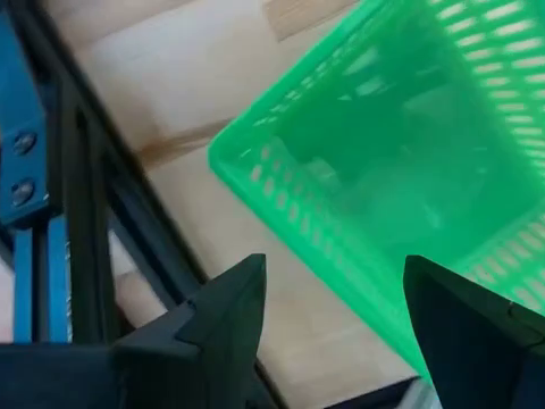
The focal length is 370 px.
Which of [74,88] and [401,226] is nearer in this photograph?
[74,88]

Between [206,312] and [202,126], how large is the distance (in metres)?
0.122

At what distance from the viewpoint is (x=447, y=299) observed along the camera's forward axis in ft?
0.248

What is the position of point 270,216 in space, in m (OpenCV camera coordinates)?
(0.000, 0.004, 0.129)

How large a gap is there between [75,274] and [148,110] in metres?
0.086

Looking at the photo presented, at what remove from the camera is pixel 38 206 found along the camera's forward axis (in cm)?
12.1

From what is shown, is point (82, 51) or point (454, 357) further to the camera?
point (82, 51)

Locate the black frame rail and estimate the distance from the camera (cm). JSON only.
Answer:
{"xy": [90, 193], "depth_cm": 14.0}

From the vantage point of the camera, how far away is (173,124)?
0.176 metres

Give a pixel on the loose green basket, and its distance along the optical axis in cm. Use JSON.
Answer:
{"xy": [453, 170], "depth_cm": 17.6}

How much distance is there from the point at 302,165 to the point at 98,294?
10.2 centimetres

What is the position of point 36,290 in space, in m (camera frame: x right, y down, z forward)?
(-0.071, 0.026, 0.117)

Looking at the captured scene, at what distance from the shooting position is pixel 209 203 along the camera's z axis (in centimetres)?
19.1

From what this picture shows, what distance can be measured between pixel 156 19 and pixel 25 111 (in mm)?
64

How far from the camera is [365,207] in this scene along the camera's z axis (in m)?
0.186

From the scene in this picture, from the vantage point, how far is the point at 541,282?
15.9 centimetres

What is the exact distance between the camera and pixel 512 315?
0.209ft

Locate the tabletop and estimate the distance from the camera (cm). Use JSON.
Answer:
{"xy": [226, 68], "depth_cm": 16.6}

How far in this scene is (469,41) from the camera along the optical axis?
148 millimetres
